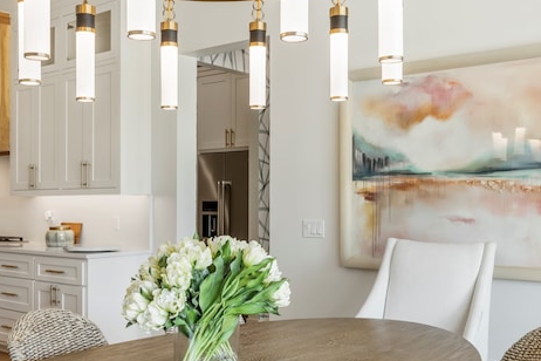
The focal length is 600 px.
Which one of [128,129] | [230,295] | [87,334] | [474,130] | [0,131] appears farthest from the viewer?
[0,131]

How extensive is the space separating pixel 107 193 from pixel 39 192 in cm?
92

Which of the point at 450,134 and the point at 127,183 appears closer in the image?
the point at 450,134

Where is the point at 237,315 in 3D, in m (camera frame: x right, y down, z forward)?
(-0.09, 0.35, 1.55)

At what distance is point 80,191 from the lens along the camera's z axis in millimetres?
4851

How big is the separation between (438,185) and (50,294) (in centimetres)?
294

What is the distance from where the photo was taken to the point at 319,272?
3.80 meters

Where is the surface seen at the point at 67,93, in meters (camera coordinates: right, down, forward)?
(-1.70, -0.73, 4.97)

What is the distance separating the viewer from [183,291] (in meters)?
1.48

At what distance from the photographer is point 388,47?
1648 millimetres

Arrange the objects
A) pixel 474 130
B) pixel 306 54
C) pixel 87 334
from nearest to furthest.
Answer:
1. pixel 87 334
2. pixel 474 130
3. pixel 306 54

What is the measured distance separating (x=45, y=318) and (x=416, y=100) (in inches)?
90.4

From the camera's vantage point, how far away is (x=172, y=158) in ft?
15.2

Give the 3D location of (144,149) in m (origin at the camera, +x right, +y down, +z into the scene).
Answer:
(-1.01, -0.25, 4.76)

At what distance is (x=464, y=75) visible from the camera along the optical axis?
325cm

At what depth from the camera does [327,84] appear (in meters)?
3.82

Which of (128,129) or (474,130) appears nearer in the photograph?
(474,130)

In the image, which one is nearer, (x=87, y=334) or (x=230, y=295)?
(x=230, y=295)

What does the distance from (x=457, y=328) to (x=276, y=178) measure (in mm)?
1681

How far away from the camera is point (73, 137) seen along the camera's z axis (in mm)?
4916

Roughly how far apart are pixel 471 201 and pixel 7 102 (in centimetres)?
435

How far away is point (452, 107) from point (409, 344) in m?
1.62

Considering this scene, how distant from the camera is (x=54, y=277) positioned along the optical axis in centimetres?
444
